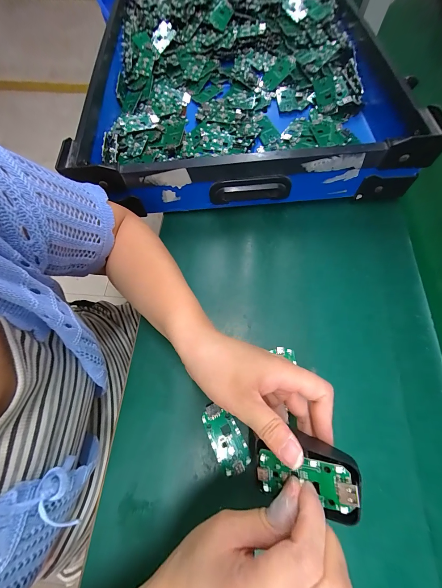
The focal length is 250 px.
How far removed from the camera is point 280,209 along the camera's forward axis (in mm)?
366

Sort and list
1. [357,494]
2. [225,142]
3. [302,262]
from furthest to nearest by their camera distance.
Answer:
[225,142] → [302,262] → [357,494]

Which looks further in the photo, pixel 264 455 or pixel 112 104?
pixel 112 104

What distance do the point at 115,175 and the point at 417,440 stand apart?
0.430 metres

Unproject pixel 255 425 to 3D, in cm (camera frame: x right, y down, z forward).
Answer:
(2.4, 9.1, 18.1)

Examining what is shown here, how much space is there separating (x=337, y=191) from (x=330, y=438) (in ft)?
1.001

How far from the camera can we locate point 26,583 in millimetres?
197

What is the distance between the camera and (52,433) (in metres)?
0.216

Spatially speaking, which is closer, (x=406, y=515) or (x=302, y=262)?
(x=406, y=515)

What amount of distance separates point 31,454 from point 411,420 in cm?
34.2

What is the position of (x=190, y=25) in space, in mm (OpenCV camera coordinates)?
(-59, -517, 462)

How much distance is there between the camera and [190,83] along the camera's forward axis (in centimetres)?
46.7

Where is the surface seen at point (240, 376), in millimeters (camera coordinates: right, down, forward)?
(13, 57, 180)

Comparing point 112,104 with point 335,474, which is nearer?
point 335,474

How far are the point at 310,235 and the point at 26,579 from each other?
421 millimetres

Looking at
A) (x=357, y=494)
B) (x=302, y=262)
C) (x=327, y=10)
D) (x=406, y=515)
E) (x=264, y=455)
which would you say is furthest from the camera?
(x=327, y=10)

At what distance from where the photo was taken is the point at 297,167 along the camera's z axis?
0.299 metres

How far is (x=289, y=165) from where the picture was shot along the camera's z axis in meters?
0.296

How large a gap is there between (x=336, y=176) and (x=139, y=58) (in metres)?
0.459

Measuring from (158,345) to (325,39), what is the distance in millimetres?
629

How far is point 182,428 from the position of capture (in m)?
0.265

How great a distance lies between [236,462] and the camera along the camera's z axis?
0.253 metres

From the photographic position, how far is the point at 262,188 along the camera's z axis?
1.055 feet
